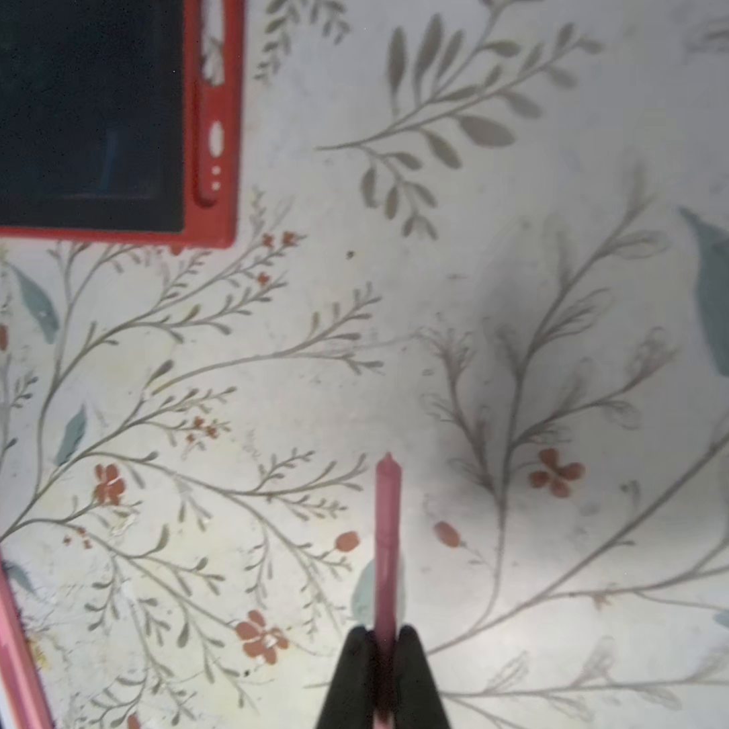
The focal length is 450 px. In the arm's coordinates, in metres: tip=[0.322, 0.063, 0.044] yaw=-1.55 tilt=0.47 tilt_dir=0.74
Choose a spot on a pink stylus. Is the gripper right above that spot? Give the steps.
Pink stylus: pixel (383, 625)
Where the gripper would land: (431, 572)
Gap right in the image ≈ 0.000 m
Gap up in the image ≈ 0.009 m (as if seen from straight overhead; perspective puts the point's pixel below the landing spot)
Image right, in the arm's axes = (cos(yaw), sin(yaw)) = (cos(-1.55), sin(-1.55)) = (0.021, -1.000)
Image up, in the arm's axes = (-sin(yaw), cos(yaw)) = (1.000, 0.021)
Move = gap right · image right + gap up · image up = 0.000 · (0.021, -1.000) + 0.009 · (1.000, 0.021) = (0.009, 0.000) m
Goal = tip + move = (0.322, 0.063) + (0.009, 0.000) = (0.331, 0.063) m
Length of the move = √(0.009² + 0.000²) = 0.009 m
Lined up (within 0.02 m)? 0.009 < 0.02, so yes
